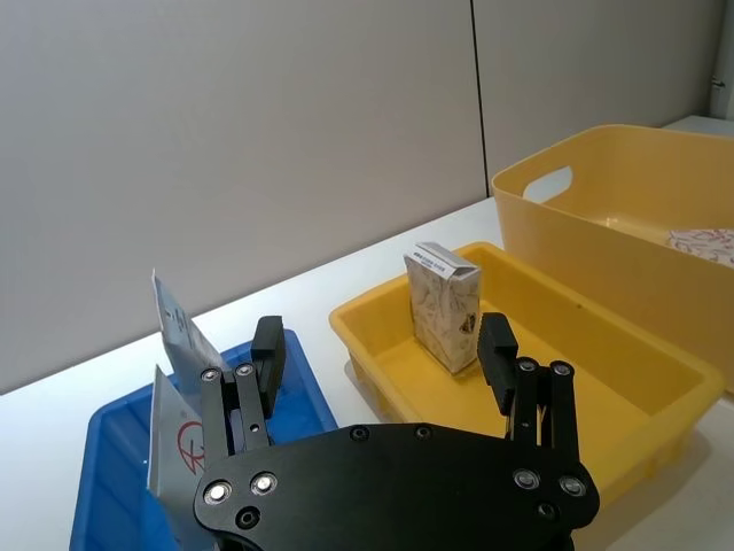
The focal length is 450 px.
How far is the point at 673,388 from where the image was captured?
0.326 m

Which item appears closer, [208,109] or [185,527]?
[185,527]

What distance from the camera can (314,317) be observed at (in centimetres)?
54.0

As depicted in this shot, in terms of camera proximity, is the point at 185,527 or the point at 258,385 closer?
the point at 258,385

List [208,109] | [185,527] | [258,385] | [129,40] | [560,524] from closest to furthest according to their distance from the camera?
[560,524]
[258,385]
[185,527]
[129,40]
[208,109]

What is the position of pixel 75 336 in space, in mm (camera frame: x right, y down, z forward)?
(-337, 69, 519)

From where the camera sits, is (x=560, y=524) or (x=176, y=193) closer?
(x=560, y=524)

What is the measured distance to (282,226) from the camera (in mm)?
590

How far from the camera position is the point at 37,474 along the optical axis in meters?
0.407

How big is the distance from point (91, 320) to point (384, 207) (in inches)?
15.85

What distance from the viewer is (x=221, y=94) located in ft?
1.592

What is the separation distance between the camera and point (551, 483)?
0.378 feet

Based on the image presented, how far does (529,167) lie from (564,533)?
46.5 centimetres

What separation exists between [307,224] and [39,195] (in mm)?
296

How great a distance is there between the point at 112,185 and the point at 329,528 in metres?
0.475

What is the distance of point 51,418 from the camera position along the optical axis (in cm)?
45.7

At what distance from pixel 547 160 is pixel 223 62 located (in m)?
0.375

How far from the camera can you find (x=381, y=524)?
4.12 inches

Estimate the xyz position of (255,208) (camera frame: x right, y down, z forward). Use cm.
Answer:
(-13.7, -8.5, 56.1)

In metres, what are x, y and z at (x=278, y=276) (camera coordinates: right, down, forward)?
(-0.120, -0.002, 0.619)

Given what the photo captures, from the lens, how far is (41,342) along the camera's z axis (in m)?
0.504

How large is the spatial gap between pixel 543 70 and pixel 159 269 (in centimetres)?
61.0

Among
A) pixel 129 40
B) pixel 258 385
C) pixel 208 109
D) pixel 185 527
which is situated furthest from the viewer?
pixel 208 109
